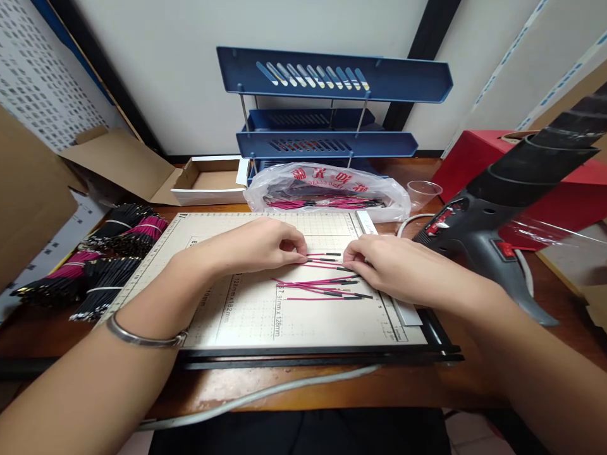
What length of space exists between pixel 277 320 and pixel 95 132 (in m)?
0.554

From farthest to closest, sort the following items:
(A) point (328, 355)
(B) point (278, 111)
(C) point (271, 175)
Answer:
(B) point (278, 111)
(C) point (271, 175)
(A) point (328, 355)

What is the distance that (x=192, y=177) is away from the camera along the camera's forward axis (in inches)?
19.95

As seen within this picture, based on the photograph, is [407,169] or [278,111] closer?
[278,111]

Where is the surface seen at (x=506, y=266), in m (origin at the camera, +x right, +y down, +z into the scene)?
(0.235, 0.060, 0.237)

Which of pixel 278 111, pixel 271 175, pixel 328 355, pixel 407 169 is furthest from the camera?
pixel 407 169

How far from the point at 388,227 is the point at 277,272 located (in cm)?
26.0

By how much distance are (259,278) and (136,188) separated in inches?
14.83

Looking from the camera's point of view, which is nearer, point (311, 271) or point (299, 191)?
point (311, 271)

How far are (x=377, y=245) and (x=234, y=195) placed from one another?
32.4 cm

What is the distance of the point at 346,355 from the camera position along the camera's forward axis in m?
0.197

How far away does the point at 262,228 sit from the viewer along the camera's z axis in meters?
0.202

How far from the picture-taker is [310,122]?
1.795 feet

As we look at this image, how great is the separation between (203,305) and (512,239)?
502 mm

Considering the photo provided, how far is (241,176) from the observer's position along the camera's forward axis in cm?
44.5

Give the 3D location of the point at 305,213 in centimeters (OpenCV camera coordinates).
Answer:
(0.4, -3.1, 34.9)

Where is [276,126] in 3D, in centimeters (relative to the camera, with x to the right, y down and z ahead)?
(-7.4, -36.2, 54.5)

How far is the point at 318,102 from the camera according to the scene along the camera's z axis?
1.670 ft

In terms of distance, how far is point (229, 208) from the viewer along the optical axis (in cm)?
42.9

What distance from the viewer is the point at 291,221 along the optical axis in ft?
1.088

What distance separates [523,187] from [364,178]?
23.5 centimetres

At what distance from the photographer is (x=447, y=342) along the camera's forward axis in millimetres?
202
